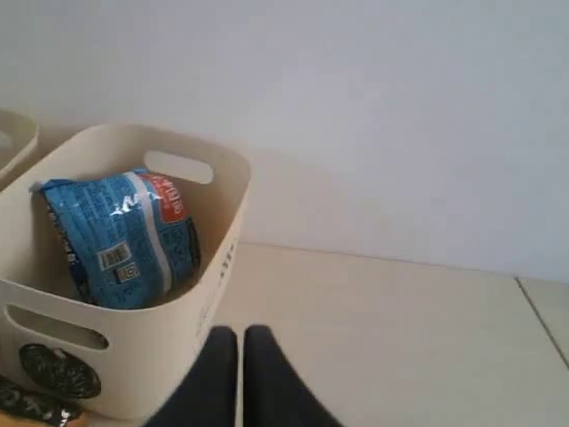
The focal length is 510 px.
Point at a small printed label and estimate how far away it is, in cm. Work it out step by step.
Position in the image: (117, 254)
Opposite edges: (99, 262), (129, 249)
Size in pixels = sqrt((129 - 99)^2 + (262 - 249)^2) = 33 px
Real size ≈ 2.8 cm
Depth = focal length * real size / size in pixels = 510 * 2.8 / 33 = 43.3 cm
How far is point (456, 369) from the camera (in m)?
0.503
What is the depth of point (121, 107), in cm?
51.6
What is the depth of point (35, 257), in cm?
45.5
